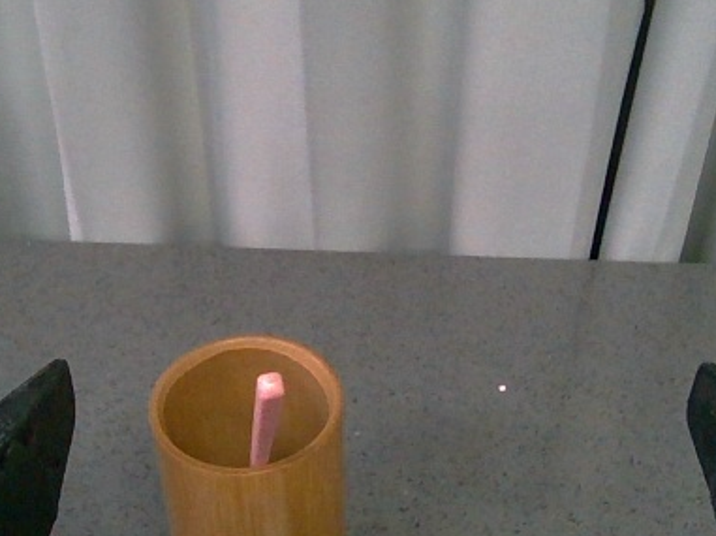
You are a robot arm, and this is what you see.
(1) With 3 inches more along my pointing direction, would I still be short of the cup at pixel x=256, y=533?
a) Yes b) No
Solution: a) Yes
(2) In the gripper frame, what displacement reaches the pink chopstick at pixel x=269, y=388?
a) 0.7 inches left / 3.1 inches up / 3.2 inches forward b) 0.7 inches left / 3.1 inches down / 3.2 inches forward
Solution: b) 0.7 inches left / 3.1 inches down / 3.2 inches forward
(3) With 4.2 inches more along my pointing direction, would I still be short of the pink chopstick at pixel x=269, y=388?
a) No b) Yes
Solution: a) No
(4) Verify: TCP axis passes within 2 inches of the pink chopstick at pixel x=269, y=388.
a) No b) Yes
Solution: a) No
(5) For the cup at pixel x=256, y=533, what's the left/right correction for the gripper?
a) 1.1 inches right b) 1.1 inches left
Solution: b) 1.1 inches left
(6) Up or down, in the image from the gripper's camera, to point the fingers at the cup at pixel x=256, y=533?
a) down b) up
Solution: a) down
